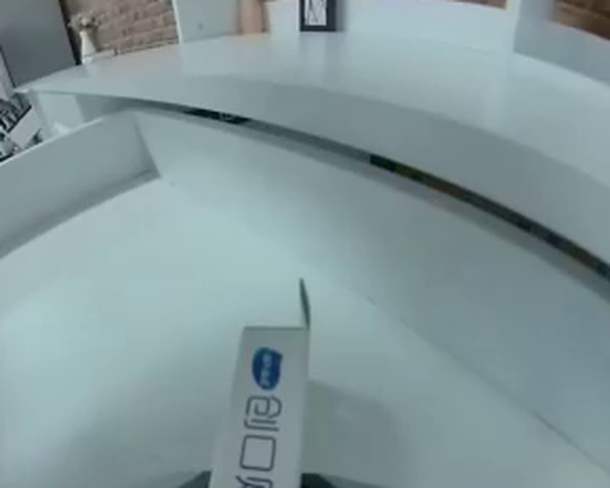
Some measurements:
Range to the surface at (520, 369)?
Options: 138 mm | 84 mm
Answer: 138 mm
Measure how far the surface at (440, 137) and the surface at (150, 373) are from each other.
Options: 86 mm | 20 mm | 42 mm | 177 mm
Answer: 177 mm
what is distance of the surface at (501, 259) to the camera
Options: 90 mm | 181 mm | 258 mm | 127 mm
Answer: 127 mm
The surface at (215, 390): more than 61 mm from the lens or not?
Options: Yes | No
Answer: Yes
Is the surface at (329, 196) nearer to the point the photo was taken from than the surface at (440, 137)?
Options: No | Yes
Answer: No
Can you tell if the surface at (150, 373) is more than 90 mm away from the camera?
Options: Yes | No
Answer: Yes
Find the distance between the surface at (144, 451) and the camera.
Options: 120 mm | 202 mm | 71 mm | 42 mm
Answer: 120 mm
